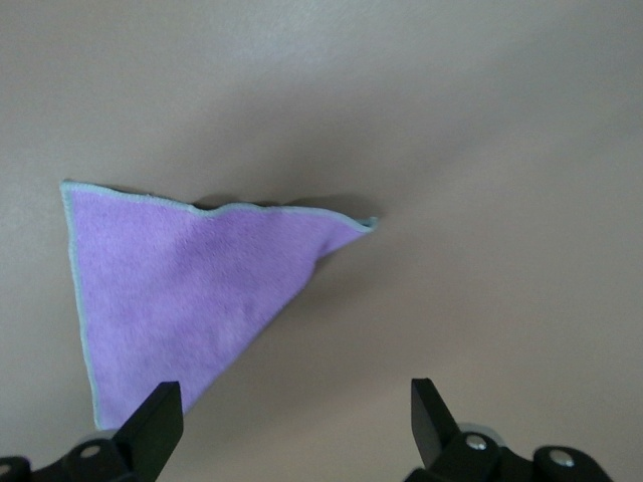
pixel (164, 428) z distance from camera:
13 centimetres.
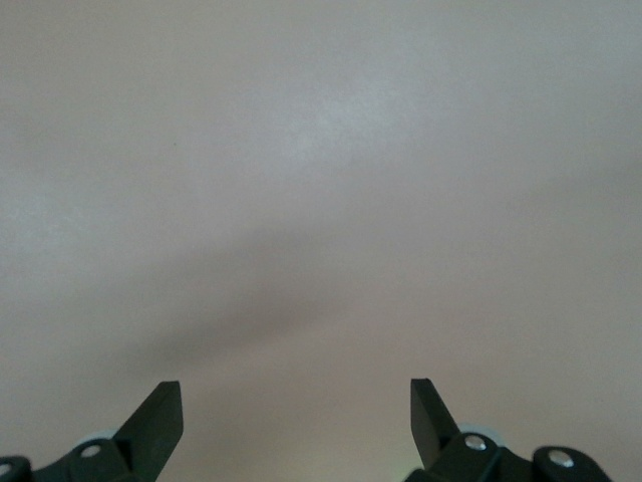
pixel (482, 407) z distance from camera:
64 centimetres.
